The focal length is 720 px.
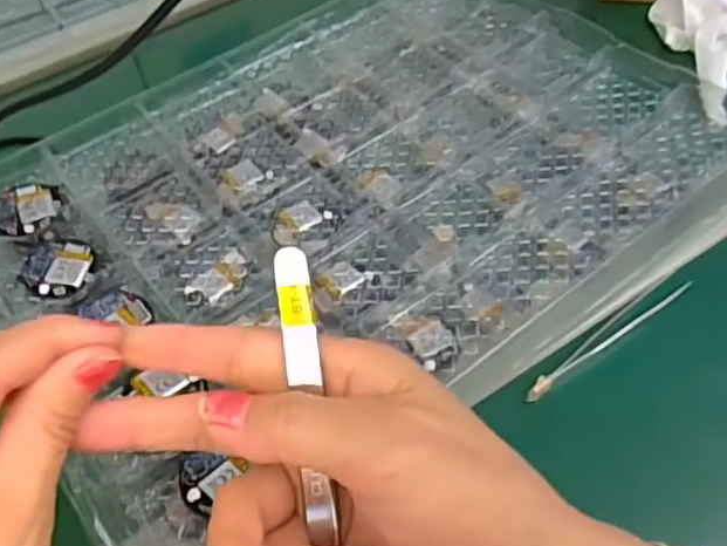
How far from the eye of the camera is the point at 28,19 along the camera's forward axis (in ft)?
2.031

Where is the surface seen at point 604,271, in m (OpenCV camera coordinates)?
(0.133, -0.001, 0.409)

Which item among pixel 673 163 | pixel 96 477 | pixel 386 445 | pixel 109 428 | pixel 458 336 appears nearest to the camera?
pixel 386 445

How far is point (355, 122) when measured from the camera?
50.0 cm

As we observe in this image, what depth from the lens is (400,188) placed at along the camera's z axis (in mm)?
466

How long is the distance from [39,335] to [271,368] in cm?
6.4

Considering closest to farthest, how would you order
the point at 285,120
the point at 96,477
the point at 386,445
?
the point at 386,445
the point at 96,477
the point at 285,120

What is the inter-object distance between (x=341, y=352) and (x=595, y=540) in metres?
0.086

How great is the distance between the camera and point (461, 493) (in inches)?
7.07

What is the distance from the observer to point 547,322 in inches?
15.71

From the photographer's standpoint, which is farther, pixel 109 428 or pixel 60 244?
pixel 60 244

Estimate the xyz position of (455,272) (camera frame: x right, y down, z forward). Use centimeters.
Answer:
(5.2, 0.0, 41.4)

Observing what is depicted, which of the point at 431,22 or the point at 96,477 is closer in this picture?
the point at 96,477

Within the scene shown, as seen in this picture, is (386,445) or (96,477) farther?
(96,477)

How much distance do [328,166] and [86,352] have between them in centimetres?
30.9

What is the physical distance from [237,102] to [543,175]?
22.0 cm

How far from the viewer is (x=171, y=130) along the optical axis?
493mm

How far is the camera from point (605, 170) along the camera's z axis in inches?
17.83

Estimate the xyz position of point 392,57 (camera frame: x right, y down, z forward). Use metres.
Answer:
(0.022, -0.162, 0.547)

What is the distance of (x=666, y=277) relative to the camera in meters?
0.434

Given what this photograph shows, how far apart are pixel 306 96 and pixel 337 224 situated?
122 mm

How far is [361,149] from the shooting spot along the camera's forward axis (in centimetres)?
48.4

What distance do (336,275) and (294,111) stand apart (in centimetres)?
14.6
